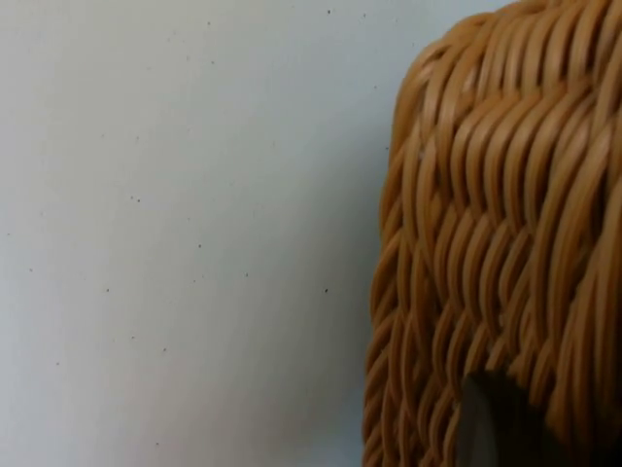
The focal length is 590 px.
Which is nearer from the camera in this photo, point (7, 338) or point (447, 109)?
point (447, 109)

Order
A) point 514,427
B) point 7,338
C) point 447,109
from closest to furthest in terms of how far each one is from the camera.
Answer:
1. point 514,427
2. point 447,109
3. point 7,338

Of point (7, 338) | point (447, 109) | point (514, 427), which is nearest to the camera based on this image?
point (514, 427)

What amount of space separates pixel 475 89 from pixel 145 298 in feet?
0.456

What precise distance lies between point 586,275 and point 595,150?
0.021 meters

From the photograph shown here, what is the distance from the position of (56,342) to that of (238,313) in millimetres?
72

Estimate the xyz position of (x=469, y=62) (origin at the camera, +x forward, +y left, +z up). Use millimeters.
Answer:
(127, -33, 39)

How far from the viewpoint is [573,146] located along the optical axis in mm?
104

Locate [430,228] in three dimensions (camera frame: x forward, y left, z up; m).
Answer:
(0.134, -0.026, 0.004)

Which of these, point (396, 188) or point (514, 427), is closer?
point (514, 427)

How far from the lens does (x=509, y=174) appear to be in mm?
114

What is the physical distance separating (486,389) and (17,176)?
0.141 m

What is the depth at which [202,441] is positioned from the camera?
0.249 m

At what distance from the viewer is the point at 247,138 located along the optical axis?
227 millimetres

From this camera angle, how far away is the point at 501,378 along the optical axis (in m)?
0.112

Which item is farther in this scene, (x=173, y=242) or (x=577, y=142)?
(x=173, y=242)

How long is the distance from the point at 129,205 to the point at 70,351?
52 millimetres

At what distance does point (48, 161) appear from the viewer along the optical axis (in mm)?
178

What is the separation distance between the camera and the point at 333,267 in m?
0.277

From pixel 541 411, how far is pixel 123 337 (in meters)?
0.150

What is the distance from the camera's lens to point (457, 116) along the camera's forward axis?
0.415 feet

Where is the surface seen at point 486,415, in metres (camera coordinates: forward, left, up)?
(0.098, -0.028, -0.028)

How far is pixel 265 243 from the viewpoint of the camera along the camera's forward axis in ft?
0.801
